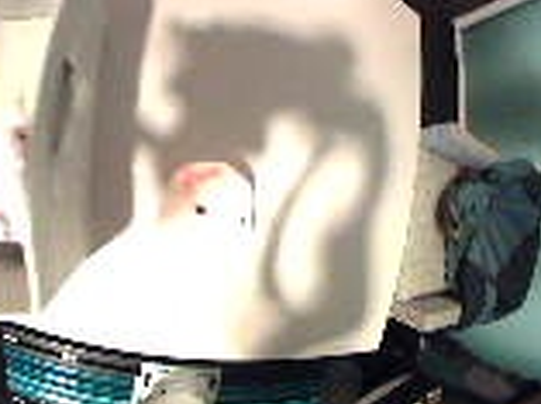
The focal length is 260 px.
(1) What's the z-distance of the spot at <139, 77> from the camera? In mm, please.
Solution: Looks like 293 mm.
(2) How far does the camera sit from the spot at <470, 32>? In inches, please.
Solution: Close to 73.4 in.
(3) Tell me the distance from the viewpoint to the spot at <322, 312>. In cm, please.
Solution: The spot at <322, 312> sits about 42.3 cm away.
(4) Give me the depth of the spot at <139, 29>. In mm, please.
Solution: Roughly 286 mm from the viewpoint.
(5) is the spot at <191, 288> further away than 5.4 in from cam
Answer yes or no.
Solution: yes
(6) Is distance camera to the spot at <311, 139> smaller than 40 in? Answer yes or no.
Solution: yes
